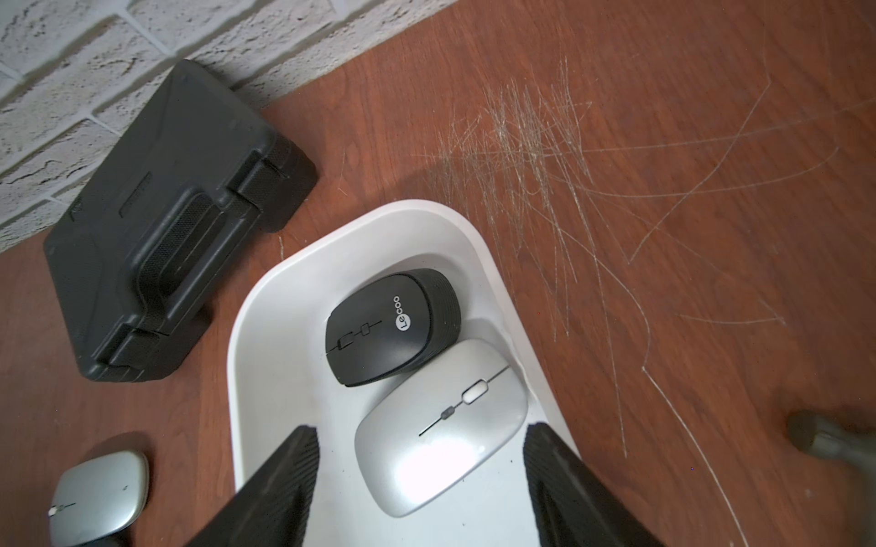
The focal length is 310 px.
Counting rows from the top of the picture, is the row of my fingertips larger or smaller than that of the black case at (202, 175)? The row number is larger for the fingertips.
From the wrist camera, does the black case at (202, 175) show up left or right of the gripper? Relative to my fingers, the black case at (202, 175) is on my left.
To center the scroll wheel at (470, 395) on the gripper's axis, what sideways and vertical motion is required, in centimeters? The alignment correction needed for the scroll wheel at (470, 395) in the end effector's frame is 2.5 cm right and 4.8 cm down.
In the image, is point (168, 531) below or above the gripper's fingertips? Point (168, 531) appears below the gripper's fingertips in the image.
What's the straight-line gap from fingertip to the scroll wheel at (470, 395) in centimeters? The Euclidean distance from the gripper fingertips to the scroll wheel at (470, 395) is 8.1 cm.
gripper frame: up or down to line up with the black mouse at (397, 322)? For pointing at the black mouse at (397, 322), the required vertical shift in the tool frame is down.
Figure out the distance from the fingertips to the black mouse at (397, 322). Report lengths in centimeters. Straight-line range from the fingertips to the black mouse at (397, 322): 9.7 cm.
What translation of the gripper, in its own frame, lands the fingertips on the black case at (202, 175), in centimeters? The fingertips will meet the black case at (202, 175) after a gripper-frame move of 17.5 cm left, 4.1 cm up and 18.2 cm forward.
